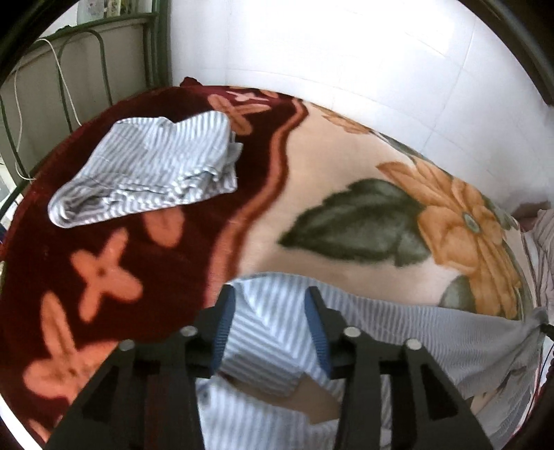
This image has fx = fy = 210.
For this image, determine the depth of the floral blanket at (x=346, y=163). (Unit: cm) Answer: 32.6
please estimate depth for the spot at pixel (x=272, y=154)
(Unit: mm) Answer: 310
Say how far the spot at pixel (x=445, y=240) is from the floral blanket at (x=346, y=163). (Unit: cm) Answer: 21.2
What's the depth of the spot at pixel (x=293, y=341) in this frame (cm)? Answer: 15.1
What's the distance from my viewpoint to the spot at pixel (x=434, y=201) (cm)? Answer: 31.4
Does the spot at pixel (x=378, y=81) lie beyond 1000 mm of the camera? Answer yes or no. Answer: No.
